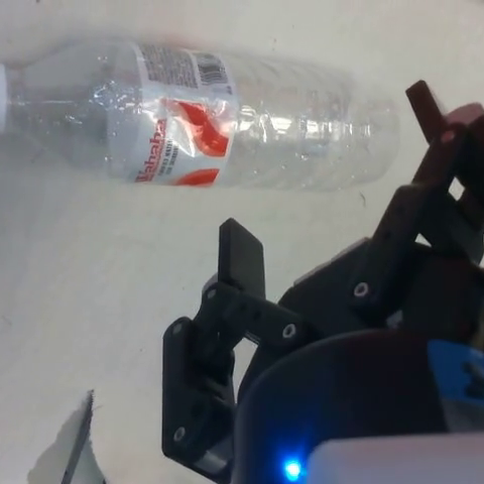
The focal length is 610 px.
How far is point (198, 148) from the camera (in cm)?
29.8
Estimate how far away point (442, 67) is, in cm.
39.8
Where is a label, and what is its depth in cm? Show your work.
Pixel: (191, 103)
Endpoints: (185, 185), (188, 51)
Size in pixels = √((188 - 185)² + (185 - 51)²) = 134 px
Physical size ≈ 6.6 cm
Depth = focal length × physical size / size in pixels = 610 × 6.6 / 134 = 30.0 cm
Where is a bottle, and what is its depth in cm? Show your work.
Pixel: (156, 113)
Endpoints: (170, 183), (186, 49)
Size in pixels = √((186 - 170)² + (183 - 49)²) = 135 px
Physical size ≈ 6.6 cm
Depth = focal length × physical size / size in pixels = 610 × 6.6 / 135 = 29.8 cm
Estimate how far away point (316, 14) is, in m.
0.343
